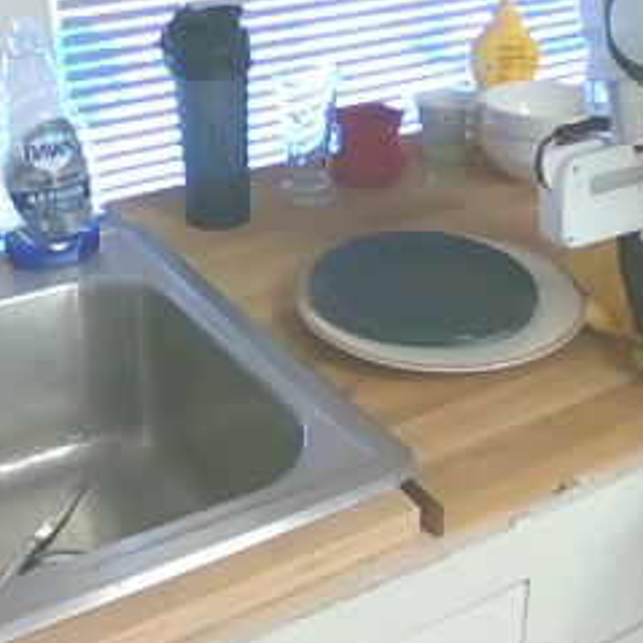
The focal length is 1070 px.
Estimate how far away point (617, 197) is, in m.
0.857
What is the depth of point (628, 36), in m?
0.718
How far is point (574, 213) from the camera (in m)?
0.845
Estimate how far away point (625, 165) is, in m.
0.857
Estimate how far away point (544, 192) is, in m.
0.857
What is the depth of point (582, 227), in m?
0.850
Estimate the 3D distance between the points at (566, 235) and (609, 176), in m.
0.060
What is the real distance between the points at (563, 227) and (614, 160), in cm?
6.9
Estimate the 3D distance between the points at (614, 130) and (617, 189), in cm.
4.8
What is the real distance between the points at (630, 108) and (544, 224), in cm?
11.2
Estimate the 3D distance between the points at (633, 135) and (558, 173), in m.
0.066
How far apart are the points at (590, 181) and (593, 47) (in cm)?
10.7
